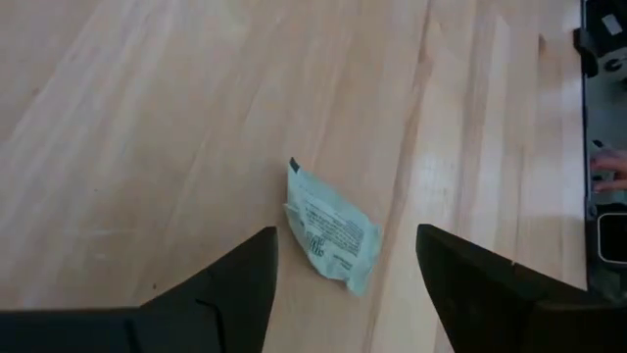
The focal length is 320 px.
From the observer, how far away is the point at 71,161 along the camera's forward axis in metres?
0.10

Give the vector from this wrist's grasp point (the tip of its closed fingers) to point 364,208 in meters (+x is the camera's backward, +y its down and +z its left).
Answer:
(-0.047, -0.005, -0.014)

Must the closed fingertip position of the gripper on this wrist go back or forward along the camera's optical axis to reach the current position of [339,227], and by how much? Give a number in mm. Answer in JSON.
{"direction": "forward", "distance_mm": 32}

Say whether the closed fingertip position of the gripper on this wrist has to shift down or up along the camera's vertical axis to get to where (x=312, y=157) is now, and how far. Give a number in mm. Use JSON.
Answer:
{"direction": "up", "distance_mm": 29}

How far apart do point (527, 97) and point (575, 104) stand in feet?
0.37

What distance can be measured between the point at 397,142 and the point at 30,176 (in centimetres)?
15.5

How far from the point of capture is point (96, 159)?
0.10m

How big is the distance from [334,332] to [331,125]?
0.309 feet

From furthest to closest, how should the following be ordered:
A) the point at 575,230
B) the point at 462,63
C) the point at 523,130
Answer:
the point at 575,230 > the point at 523,130 > the point at 462,63

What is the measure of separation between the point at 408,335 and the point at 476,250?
3.85 inches

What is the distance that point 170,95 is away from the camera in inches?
4.57

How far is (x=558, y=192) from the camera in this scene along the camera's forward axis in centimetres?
28.1

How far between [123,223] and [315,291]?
7.8 cm

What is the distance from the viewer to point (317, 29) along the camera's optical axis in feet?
0.52

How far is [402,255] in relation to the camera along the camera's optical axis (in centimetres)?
16.5

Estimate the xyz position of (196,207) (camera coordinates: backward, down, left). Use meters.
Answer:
(-0.115, 0.010, 0.043)

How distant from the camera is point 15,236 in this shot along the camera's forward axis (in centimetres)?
8.8

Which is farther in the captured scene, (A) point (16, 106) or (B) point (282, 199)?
(B) point (282, 199)

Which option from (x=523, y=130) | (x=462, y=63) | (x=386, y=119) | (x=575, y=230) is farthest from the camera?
(x=575, y=230)

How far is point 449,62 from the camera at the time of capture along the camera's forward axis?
21.7cm

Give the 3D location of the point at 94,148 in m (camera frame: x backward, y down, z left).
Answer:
(-0.101, -0.010, 0.071)

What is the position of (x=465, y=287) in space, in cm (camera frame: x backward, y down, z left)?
(-7.7, 2.6, -3.6)

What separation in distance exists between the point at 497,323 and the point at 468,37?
0.23m

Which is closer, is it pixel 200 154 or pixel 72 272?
pixel 72 272

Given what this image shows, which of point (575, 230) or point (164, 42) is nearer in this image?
point (164, 42)

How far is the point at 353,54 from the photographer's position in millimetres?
169

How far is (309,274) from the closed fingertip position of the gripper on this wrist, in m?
0.04
